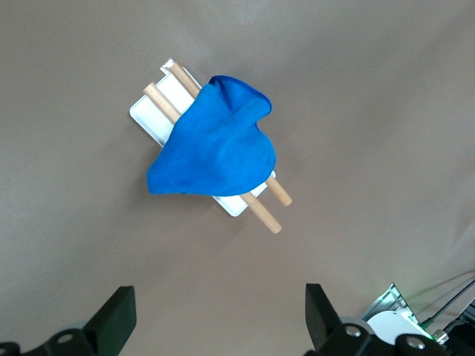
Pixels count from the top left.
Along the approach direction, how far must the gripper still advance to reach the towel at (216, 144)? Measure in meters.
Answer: 0.149
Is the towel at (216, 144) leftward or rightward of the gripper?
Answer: left
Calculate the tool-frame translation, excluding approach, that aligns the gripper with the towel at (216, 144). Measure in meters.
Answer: 0.015 to the left / 0.088 up
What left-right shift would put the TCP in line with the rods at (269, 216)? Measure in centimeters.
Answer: 4.8 to the right
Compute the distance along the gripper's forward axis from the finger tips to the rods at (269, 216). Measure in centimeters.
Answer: 21.1
